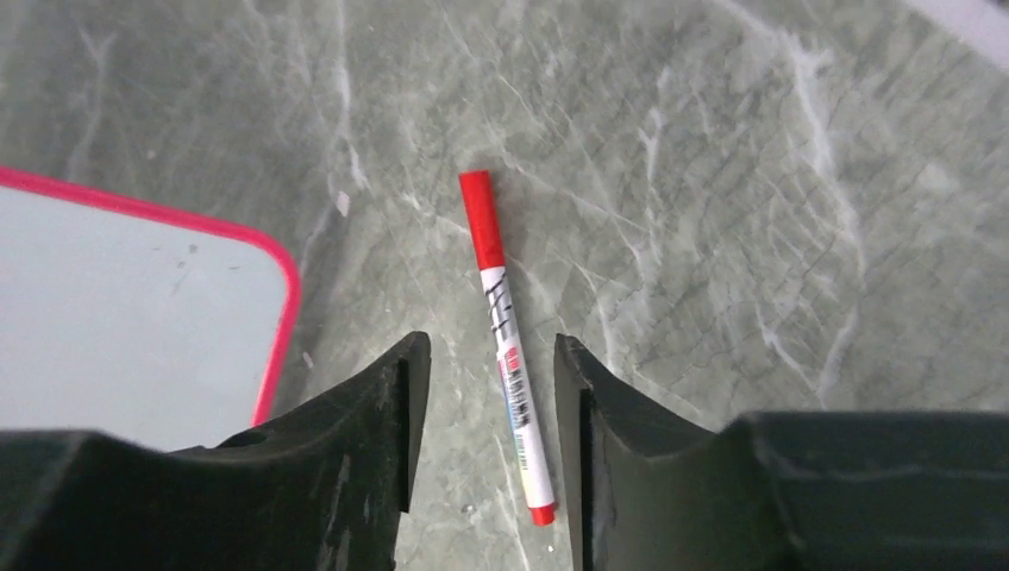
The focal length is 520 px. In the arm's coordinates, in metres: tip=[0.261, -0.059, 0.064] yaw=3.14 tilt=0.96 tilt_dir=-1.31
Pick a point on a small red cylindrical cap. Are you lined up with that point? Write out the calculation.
Small red cylindrical cap: at (474, 181)
Spot straight below the gripper: (549, 336)
Gap right in the image ≈ -0.029 m
Gap up in the image ≈ 0.062 m
Image right, in the arm's axes = (cos(yaw), sin(yaw)) = (cos(3.14), sin(3.14)) = (-1.000, 0.002)
Image up, in the arm's axes = (-sin(yaw), cos(yaw)) = (-0.002, -1.000)
Move = gap right × image right + gap up × image up = -0.029 × (-1.000, 0.002) + 0.062 × (-0.002, -1.000) = (0.029, -0.062) m
Goal = tip + move = (0.261, -0.059) + (0.029, -0.062) = (0.290, -0.121) m
Length of the move = √(0.029² + (-0.062)²) = 0.068 m
Lined up (within 0.02 m)? 0.068 ≥ 0.02, so no
